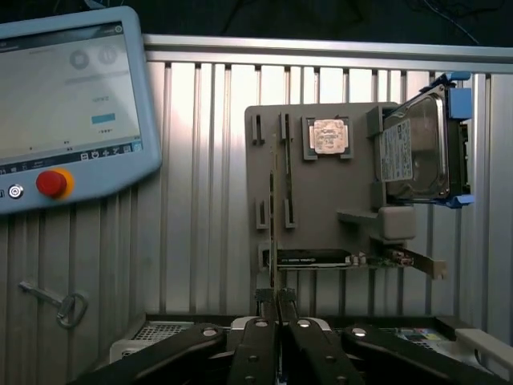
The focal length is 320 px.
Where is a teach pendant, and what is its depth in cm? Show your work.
Pixel: (64, 104)
Opposite edges: (55, 17), (82, 199)
Span in the image = sqrt((82 - 55)^2 + (199 - 17)^2) = 184 px
Real span: about 22.7 cm
Distance = focal length * real span / span in the image = 320 * 22.7 / 184 = 39.5 cm
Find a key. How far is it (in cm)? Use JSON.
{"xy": [64, 305], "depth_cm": 40.5}
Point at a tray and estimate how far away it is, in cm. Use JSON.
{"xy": [321, 200], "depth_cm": 41.3}
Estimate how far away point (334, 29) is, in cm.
126.4
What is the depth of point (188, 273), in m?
0.412
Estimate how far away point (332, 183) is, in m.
0.414
